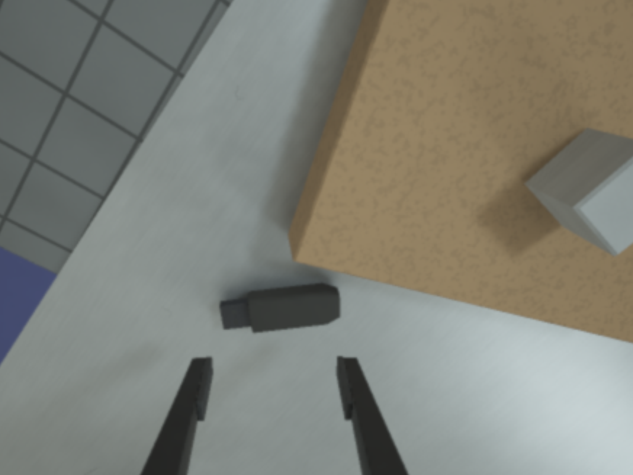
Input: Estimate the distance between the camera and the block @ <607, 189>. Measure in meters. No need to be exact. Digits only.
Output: 0.12
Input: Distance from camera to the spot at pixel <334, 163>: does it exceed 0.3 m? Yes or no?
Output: no
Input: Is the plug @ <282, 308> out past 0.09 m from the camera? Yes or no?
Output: yes
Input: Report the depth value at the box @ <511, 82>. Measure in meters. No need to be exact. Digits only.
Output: 0.13
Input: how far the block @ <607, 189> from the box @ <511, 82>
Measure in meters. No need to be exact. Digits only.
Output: 0.04
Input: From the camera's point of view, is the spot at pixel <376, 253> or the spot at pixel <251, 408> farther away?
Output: spot at pixel <251, 408>
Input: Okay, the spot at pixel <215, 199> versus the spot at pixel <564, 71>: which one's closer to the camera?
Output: spot at pixel <564, 71>
